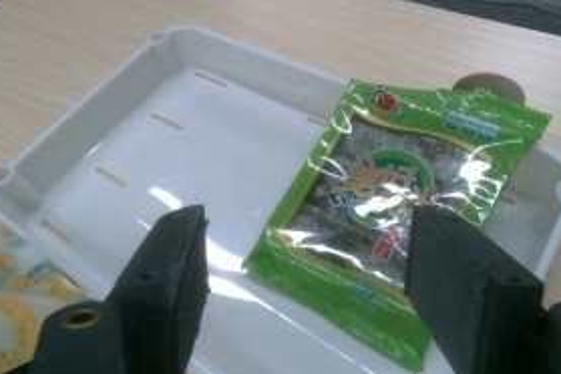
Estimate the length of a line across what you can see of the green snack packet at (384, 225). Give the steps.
Actual size ≈ 15.4 cm
Opposite edges: (330, 320), (463, 91)
Size in pixels = √((463 - 330)² + (320 - 91)²) = 265 px
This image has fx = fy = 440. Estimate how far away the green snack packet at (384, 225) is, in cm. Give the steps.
Depth = focal length × actual size / size in pixels = 440 × 15.4 / 265 = 25.6 cm
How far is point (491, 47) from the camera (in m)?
0.343
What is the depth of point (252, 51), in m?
0.326
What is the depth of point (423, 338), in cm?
22.2
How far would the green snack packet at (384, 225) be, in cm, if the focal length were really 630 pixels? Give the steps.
Depth = focal length × actual size / size in pixels = 630 × 15.4 / 265 = 36.6 cm
